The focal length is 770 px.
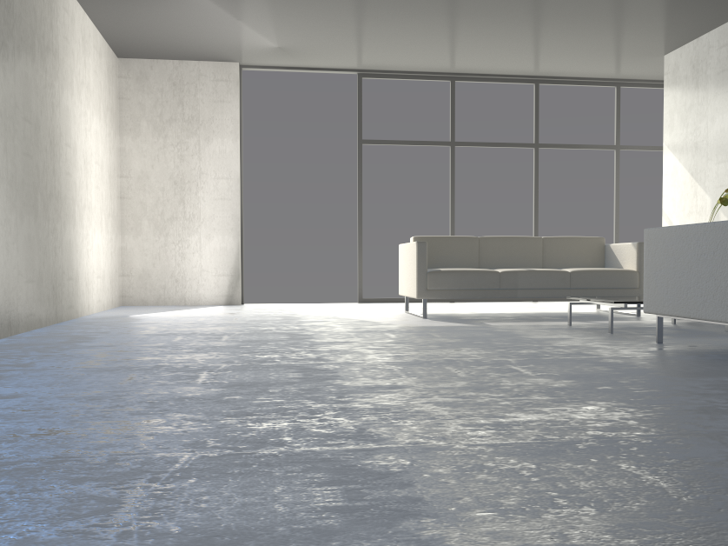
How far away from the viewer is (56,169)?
553cm

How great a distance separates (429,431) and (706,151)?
6.06m

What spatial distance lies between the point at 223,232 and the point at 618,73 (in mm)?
4604

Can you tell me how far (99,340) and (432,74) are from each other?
17.5 ft

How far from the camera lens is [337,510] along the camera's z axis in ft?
4.11

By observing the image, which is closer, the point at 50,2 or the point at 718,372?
the point at 718,372

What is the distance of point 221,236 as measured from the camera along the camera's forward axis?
8014 millimetres

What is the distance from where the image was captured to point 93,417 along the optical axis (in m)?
2.05

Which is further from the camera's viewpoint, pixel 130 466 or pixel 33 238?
pixel 33 238

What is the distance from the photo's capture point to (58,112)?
5.60 meters

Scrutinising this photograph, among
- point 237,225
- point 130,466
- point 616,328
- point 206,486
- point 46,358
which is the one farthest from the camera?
point 237,225

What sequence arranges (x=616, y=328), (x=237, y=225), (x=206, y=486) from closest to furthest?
(x=206, y=486)
(x=616, y=328)
(x=237, y=225)

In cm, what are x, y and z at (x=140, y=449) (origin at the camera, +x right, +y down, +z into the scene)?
(-49, 39, 170)

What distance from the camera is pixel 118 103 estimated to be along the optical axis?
7876mm

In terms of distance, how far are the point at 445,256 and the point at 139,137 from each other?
3.51 meters

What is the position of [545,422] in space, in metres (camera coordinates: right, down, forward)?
(0.46, 0.38, 1.95)

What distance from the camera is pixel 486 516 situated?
122cm

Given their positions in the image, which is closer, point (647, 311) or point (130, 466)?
point (130, 466)

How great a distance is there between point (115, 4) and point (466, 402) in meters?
5.28

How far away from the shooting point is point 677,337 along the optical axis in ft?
13.9

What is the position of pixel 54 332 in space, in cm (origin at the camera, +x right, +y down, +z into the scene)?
(-189, 36, 473)

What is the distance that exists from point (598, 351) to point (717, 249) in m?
0.69

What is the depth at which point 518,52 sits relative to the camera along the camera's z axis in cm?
762
